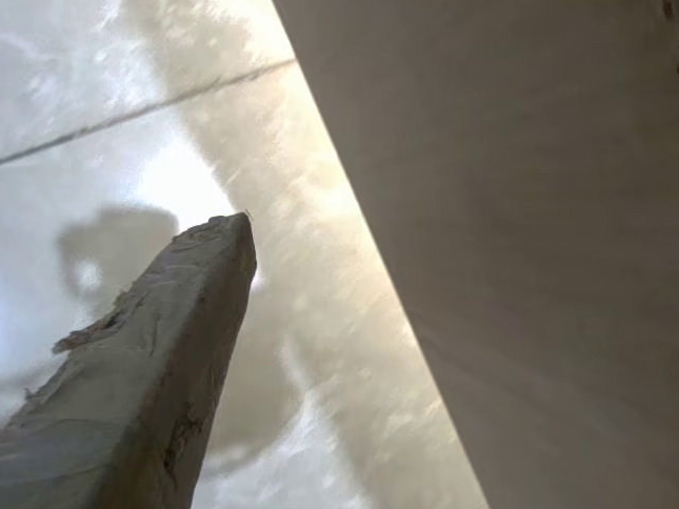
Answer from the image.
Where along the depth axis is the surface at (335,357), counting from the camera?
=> roughly 515 mm
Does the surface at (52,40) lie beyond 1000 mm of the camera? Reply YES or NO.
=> NO
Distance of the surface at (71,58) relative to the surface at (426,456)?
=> roughly 378 mm
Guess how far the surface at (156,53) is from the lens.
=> roughly 485 mm
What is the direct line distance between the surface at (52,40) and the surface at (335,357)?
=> roughly 282 mm
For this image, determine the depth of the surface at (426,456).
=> roughly 532 mm
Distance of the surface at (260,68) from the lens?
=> roughly 491 mm
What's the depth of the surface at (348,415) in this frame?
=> roughly 521 mm
